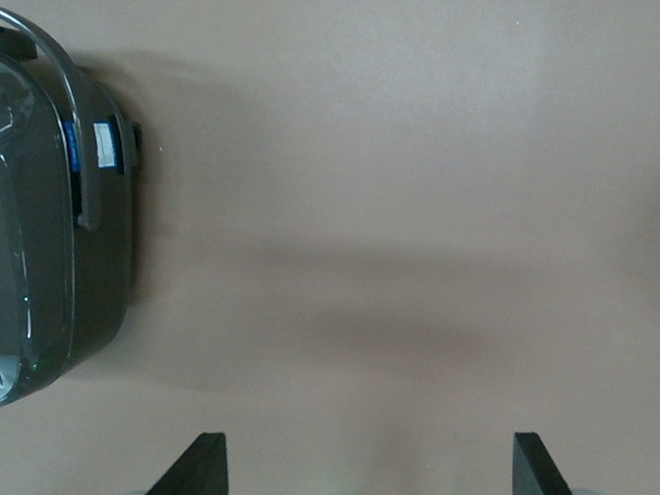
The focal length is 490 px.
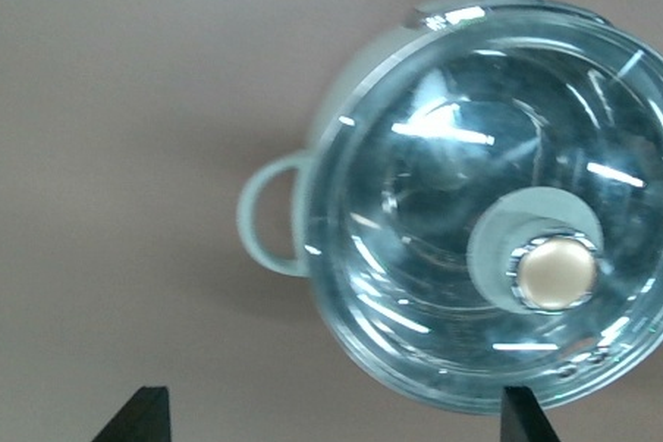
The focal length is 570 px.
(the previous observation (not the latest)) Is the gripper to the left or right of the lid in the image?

right

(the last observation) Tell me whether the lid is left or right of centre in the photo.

right

